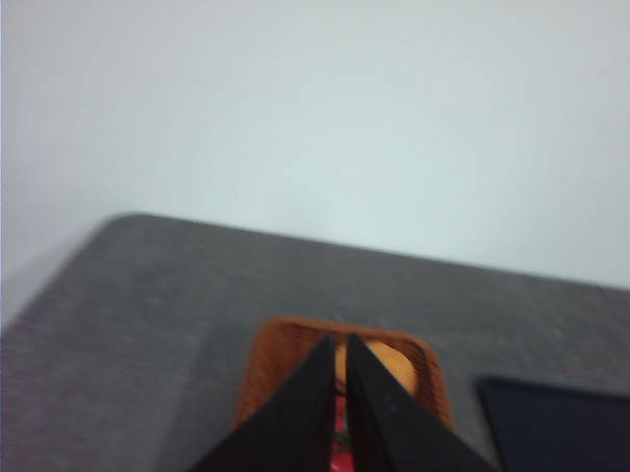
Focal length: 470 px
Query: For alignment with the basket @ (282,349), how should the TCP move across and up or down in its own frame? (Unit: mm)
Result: Left: 64 millimetres / down: 225 millimetres
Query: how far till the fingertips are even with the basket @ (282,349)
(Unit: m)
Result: Approx. 0.333 metres
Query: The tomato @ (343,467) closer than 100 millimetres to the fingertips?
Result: No
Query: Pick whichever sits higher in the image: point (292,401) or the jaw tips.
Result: The jaw tips
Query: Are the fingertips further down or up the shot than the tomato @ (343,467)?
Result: Up
